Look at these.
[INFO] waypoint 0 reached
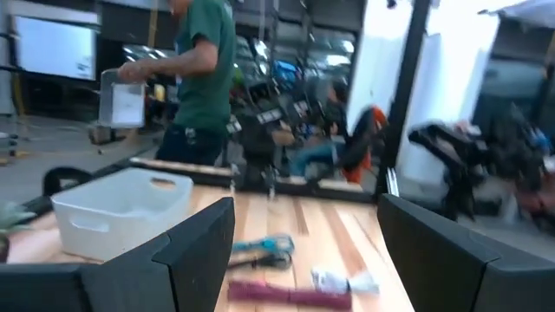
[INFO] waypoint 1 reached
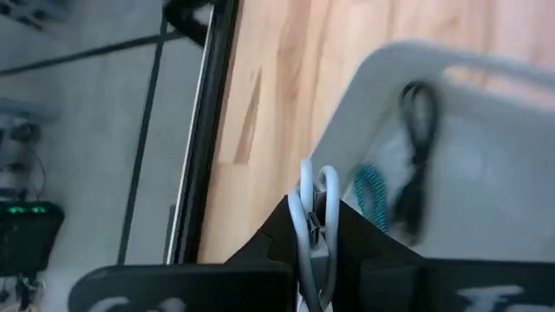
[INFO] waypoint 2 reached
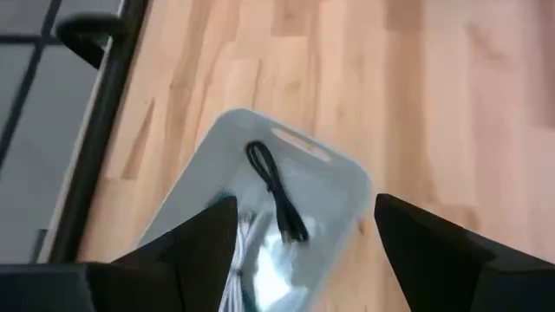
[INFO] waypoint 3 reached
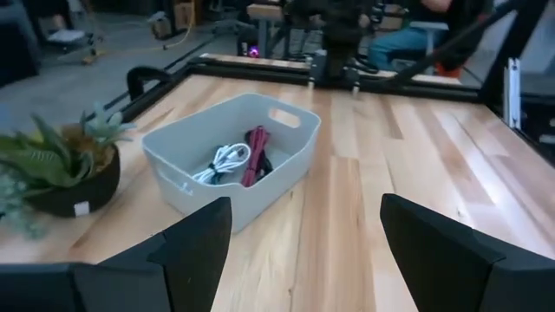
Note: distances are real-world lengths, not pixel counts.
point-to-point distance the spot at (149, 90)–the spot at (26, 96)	2.63 m.
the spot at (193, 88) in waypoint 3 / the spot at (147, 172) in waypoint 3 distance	0.31 m.
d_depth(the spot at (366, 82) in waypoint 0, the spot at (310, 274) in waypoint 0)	3.93 m.
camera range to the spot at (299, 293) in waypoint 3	0.26 m.
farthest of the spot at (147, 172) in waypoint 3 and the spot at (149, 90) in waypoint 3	The spot at (149, 90) in waypoint 3.
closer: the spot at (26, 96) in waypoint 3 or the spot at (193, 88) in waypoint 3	The spot at (193, 88) in waypoint 3.
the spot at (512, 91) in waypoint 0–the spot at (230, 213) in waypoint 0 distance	5.49 m.
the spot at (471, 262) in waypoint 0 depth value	0.06 m.
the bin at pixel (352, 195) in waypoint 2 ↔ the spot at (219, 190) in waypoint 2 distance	0.13 m.
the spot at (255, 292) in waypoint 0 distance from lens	0.37 m.
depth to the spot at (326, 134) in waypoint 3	0.50 m.
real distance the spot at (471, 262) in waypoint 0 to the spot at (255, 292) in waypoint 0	0.35 m.
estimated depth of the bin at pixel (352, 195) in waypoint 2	0.27 m.
